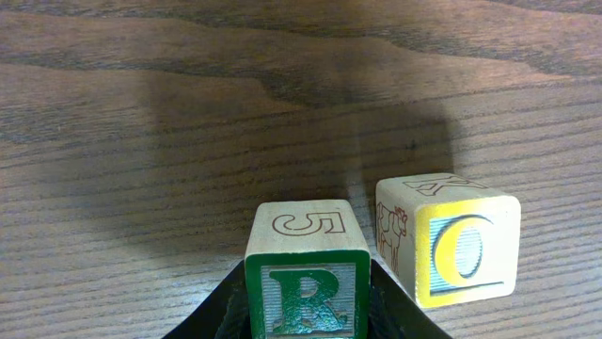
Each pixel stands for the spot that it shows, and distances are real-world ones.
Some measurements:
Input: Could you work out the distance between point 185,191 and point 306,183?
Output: ~4.0 centimeters
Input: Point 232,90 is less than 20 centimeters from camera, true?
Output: yes
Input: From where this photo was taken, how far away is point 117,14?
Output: ~8.8 centimeters
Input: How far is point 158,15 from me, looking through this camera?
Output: ~8.9 centimeters
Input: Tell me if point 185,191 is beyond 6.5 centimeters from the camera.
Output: yes
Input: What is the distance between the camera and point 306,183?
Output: ~10.4 centimeters
